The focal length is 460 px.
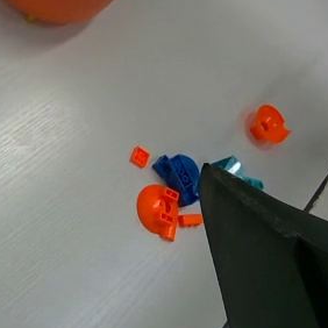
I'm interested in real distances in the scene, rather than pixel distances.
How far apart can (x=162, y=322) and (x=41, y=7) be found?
0.293m

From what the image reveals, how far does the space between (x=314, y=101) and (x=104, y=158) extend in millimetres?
351

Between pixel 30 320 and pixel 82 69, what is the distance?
22.9 cm

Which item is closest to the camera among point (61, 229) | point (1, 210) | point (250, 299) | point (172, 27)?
point (250, 299)

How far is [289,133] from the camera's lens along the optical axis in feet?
1.846

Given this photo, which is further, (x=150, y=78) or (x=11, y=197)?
(x=150, y=78)

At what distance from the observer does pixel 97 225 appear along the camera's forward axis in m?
0.400

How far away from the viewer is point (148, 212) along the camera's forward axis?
1.413 feet

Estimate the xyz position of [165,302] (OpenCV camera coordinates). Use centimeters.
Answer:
(0.0, 12.2, 42.3)

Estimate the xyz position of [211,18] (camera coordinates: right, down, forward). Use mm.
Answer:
(58, -182, 570)

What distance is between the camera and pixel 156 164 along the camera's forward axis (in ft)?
1.475

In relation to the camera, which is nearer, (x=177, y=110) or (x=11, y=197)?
(x=11, y=197)

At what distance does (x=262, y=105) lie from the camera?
1.810ft

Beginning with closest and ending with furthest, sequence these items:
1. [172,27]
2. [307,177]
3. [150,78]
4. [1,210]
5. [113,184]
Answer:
[1,210]
[113,184]
[150,78]
[172,27]
[307,177]

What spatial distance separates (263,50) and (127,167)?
0.286 metres

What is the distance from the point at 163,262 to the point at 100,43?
0.222 m

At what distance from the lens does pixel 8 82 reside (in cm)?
38.1

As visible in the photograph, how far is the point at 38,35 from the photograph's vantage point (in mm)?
412

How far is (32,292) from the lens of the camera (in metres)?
0.351

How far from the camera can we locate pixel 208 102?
0.525 m

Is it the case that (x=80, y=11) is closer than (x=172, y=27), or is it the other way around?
(x=80, y=11)

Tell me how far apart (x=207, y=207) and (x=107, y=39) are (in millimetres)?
352

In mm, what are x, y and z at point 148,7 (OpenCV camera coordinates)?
(-17, -178, 509)
